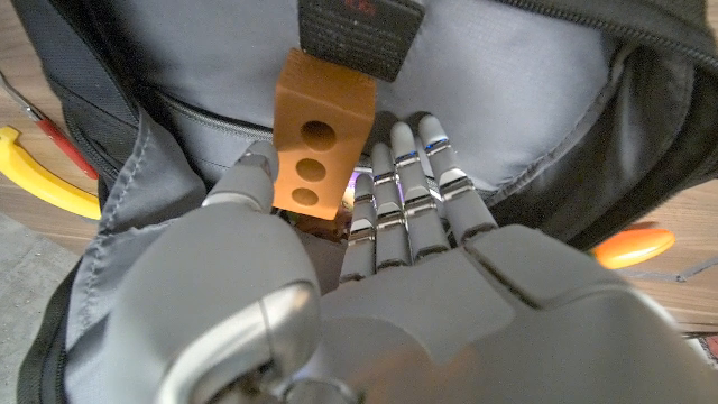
**Are the camera and the red-handled screwdriver at (66, 148) more than 81 centimeters apart?**
No.

**Give the 3D distance separating point (627, 264) and the red-handled screwdriver at (66, 148). Answer in a sentence.**
The straight-line distance between point (627, 264) and the red-handled screwdriver at (66, 148) is 71.0 centimeters.

**Need depth of the orange-brown wooden block at (320, 134) from the camera. Answer in a sentence.**
The camera sees the orange-brown wooden block at (320, 134) at a depth of 15.1 centimeters.

**dist point (647, 240) to the orange-brown wooden block at (320, 134)? Answer in a sentence.**
As the crow flies, point (647, 240) to the orange-brown wooden block at (320, 134) is 38.0 centimeters.

**How far do you reckon point (233, 63) is from point (490, 55)? Answer in a sentence.**
The actual distance between point (233, 63) and point (490, 55) is close to 14.3 centimeters.

**Estimate the camera's range to point (233, 63). Answer in a sentence.**
The image puts point (233, 63) at a depth of 15.0 centimeters.

**How much distance separates the camera from point (452, 97)? Answer in a sentence.**
The depth at point (452, 97) is 14.7 centimeters.

